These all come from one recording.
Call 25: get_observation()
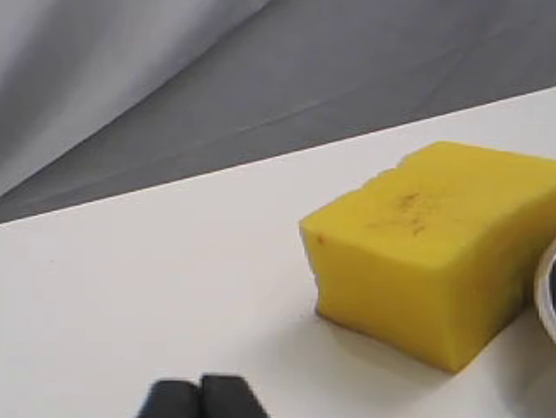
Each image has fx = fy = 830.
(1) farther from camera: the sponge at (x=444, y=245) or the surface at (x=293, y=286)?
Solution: The surface at (x=293, y=286), I'd say.
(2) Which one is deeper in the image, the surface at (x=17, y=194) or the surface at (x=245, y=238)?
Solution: the surface at (x=17, y=194)
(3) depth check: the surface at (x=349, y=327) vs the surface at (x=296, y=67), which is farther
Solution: The surface at (x=296, y=67), by depth.
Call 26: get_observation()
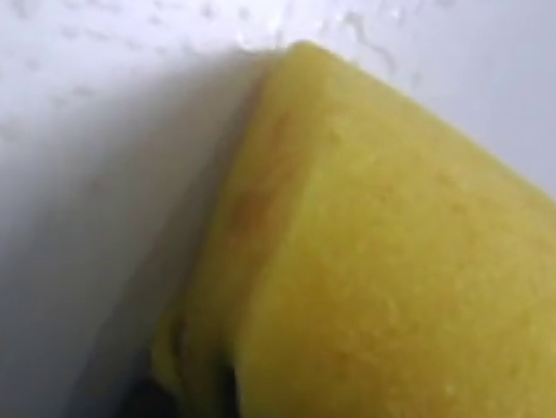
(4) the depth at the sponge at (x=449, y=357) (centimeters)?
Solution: The depth is 11.1 centimeters.
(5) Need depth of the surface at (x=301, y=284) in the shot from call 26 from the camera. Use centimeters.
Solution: The surface at (x=301, y=284) in the shot from call 26 sits about 10.6 centimeters away.
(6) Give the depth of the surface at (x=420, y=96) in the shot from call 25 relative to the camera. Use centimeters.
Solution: 123.2 centimeters from the camera.
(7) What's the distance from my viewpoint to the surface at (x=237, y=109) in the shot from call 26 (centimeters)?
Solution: That's 13.1 centimeters.
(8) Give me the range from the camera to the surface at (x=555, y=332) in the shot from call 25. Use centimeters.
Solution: Roughly 36.4 centimeters from the viewpoint.
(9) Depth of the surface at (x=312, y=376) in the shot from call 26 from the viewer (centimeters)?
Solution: I'd estimate 10.2 centimeters.
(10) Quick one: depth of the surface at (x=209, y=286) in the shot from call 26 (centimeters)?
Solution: Around 11.3 centimeters.
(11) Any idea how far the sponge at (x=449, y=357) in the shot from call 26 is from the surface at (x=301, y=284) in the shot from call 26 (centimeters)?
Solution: Estimated: 2.2 centimeters.
